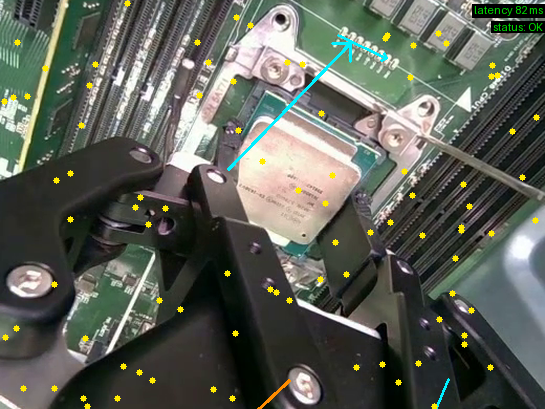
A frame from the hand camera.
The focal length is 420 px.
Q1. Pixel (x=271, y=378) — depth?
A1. 0.061 m

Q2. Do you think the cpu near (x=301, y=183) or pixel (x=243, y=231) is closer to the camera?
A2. pixel (x=243, y=231)

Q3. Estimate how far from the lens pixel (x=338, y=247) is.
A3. 0.147 m

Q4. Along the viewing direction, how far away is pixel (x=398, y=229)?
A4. 0.166 m

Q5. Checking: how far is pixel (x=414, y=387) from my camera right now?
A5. 0.077 m

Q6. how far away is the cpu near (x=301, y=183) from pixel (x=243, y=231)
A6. 0.061 m

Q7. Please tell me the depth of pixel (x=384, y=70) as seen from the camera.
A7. 0.134 m

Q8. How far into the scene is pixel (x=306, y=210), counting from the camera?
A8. 0.154 m

